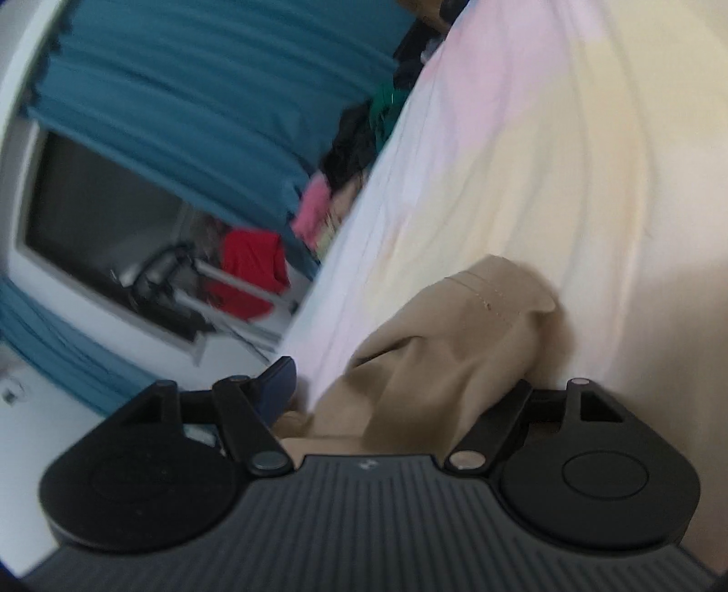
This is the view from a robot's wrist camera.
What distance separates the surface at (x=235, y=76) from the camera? 1.14 metres
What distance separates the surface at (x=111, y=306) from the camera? 1.46 metres
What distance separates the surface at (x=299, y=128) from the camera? 1.28 metres
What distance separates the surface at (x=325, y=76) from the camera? 1.21 metres
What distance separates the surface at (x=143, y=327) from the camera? 1.52 metres
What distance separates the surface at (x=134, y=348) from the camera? 1.52 metres
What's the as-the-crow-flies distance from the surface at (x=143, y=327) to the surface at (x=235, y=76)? 1.34 metres
